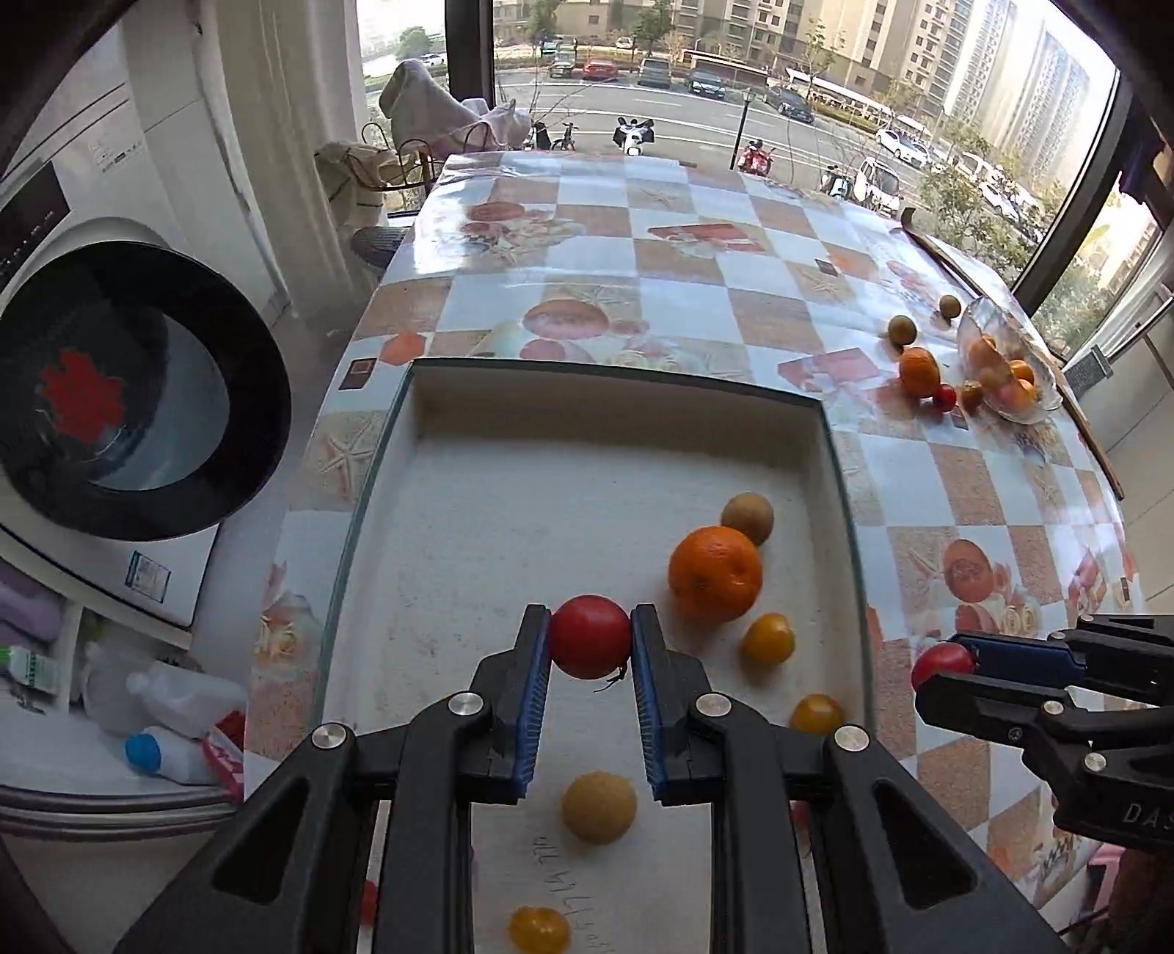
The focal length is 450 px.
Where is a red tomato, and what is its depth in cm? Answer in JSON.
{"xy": [591, 635], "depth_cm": 10.9}
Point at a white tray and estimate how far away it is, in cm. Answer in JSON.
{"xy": [513, 514], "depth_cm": 20.4}
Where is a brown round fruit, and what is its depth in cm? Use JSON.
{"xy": [746, 518], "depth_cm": 18.8}
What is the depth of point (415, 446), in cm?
21.8
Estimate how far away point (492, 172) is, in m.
0.373
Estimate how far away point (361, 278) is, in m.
0.882
